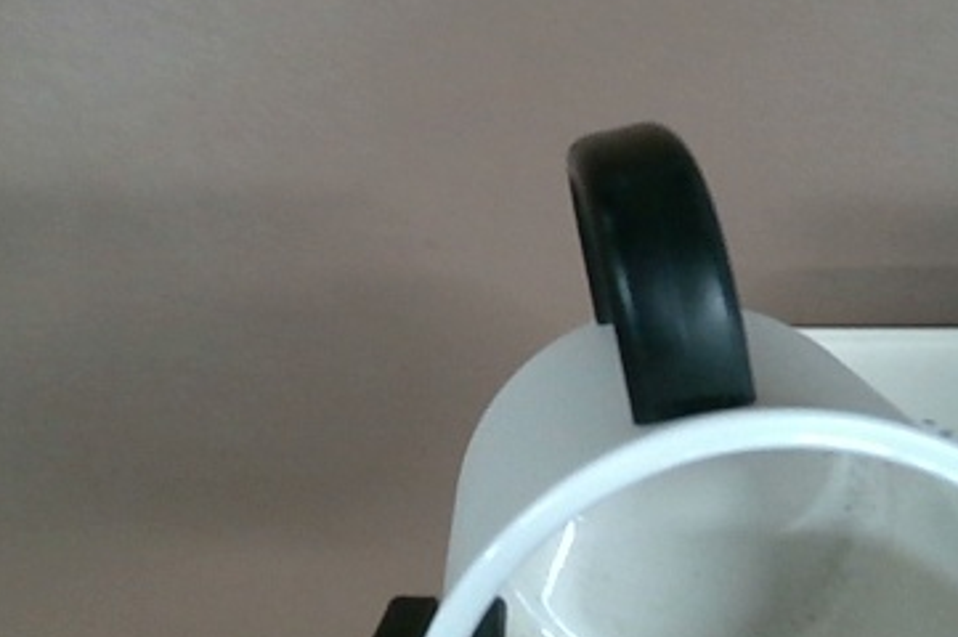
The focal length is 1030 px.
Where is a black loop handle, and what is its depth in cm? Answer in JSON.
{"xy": [662, 280], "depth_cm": 12.9}
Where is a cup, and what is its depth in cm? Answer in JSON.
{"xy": [733, 556], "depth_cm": 20.6}
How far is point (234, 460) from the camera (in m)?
0.416
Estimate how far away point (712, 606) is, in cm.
20.9
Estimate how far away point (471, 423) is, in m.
0.405
